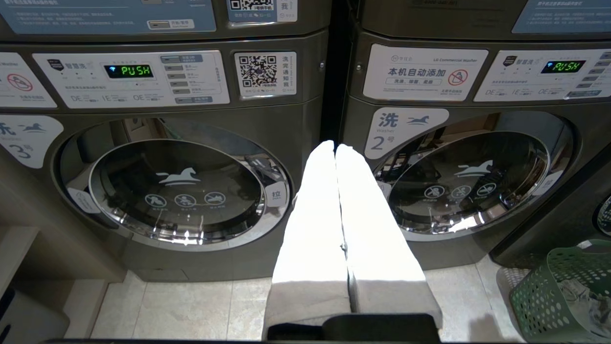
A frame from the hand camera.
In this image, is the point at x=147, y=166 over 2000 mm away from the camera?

No

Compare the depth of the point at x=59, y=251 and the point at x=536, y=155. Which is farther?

The point at x=59, y=251

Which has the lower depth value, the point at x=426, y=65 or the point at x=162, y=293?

The point at x=426, y=65

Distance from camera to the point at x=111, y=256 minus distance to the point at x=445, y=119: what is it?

473 mm

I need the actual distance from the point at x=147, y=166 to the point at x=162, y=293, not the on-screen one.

722 mm

